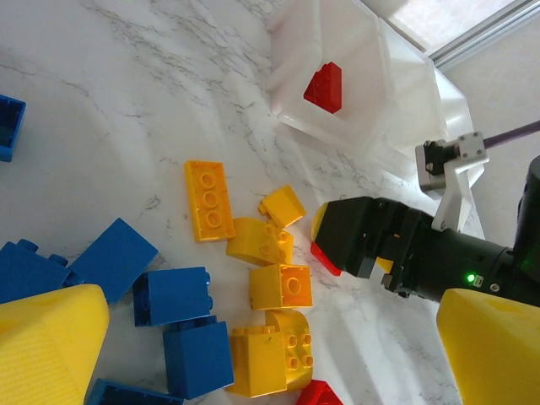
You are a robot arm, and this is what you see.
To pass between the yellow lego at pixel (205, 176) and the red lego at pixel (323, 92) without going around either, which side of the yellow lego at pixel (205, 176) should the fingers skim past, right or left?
Right

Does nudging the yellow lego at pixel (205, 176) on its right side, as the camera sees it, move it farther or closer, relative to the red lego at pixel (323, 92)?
Farther

